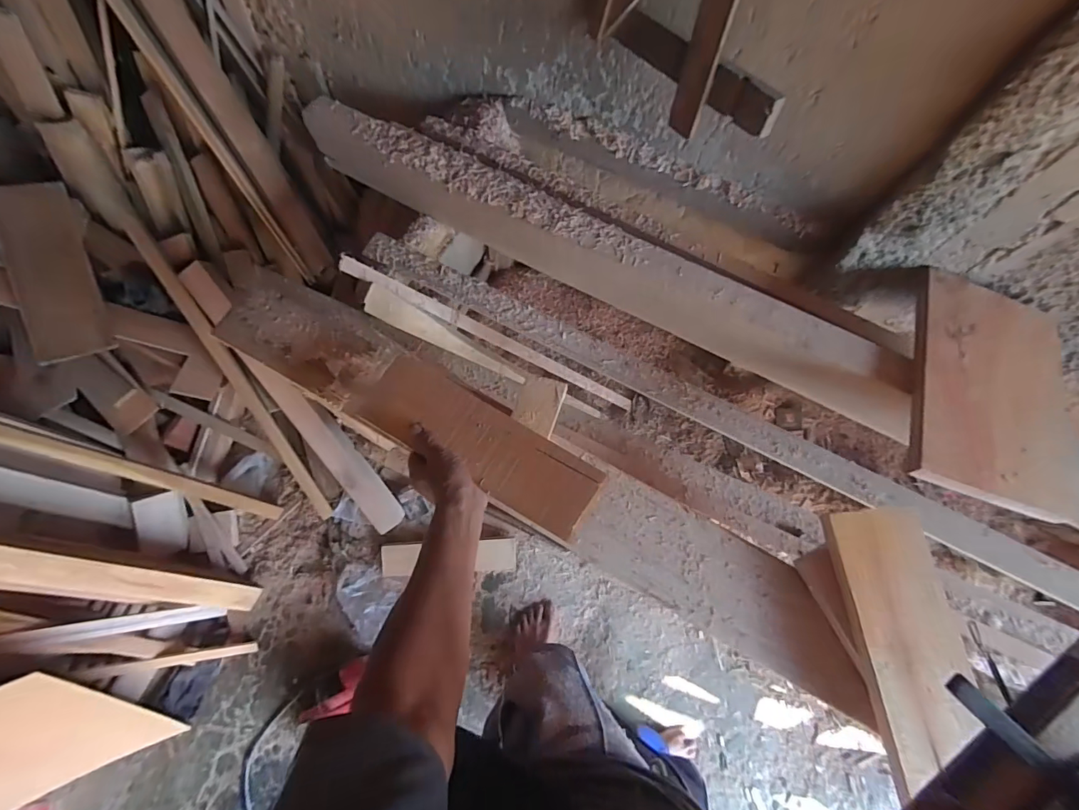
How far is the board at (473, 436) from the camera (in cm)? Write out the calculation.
Opposite edges: (351, 387), (576, 527)
True size ≈ 34.6 cm
Size in the image = √((576 − 351)² + (527 − 387)²) = 265 px
Focal length ≈ 460 px
Distance from the camera = focal length × true size / size in the image = 460 × 34.6 / 265 = 60.1 cm
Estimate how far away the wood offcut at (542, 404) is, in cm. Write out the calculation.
Opposite edges: (549, 378), (531, 430)
True size ≈ 8.3 cm
Size in the image = √((549 − 531)² + (430 − 378)²) = 55 px
Distance from the camera = focal length × true size / size in the image = 460 × 8.3 / 55 = 69.4 cm
